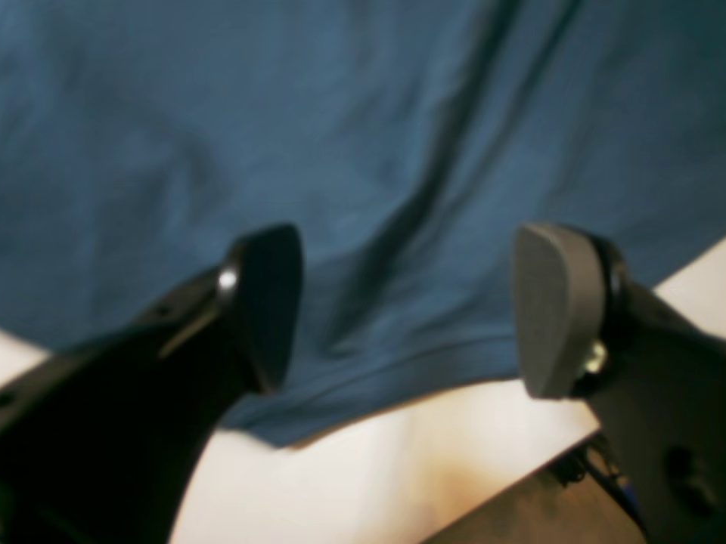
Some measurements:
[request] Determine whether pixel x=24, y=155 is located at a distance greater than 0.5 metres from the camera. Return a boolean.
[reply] false
